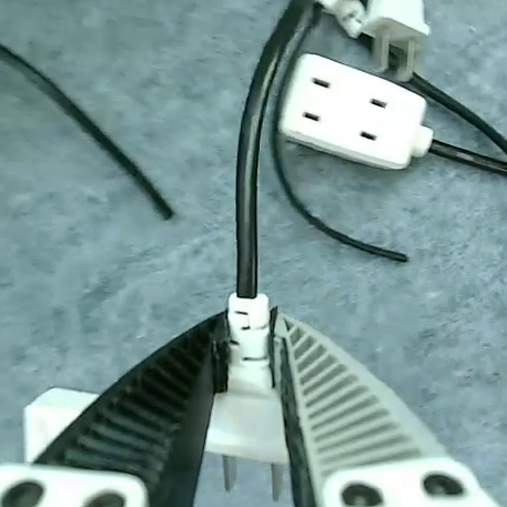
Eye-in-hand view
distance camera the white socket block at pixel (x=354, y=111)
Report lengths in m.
~0.182 meters
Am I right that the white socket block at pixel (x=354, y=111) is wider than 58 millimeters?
no
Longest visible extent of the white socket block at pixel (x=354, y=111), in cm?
~5.8 centimeters
